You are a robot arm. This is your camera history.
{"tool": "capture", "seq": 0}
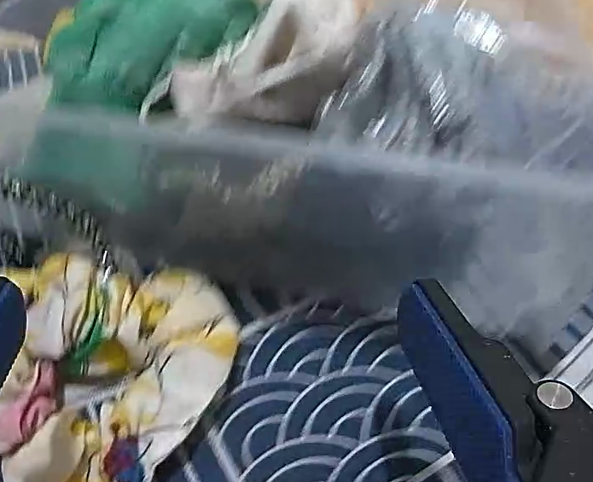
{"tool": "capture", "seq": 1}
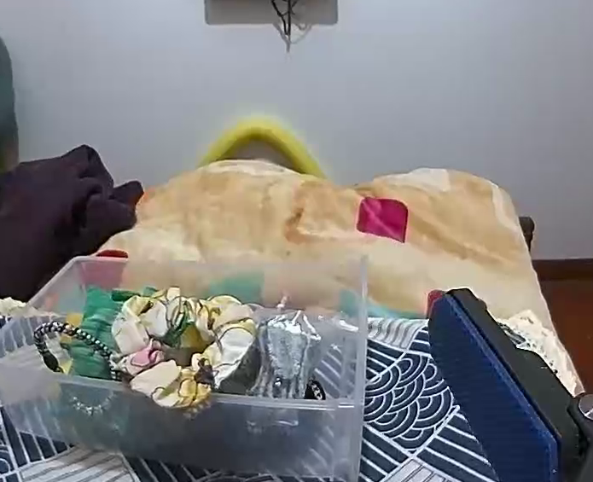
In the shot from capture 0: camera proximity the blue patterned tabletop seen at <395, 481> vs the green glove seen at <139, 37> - the blue patterned tabletop
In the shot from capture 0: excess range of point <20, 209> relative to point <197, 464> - 35 mm
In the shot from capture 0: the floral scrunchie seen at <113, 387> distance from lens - 151 mm
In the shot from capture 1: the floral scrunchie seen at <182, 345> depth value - 312 mm
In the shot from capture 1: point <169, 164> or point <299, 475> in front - point <299, 475>
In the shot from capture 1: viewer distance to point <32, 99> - 1698 mm
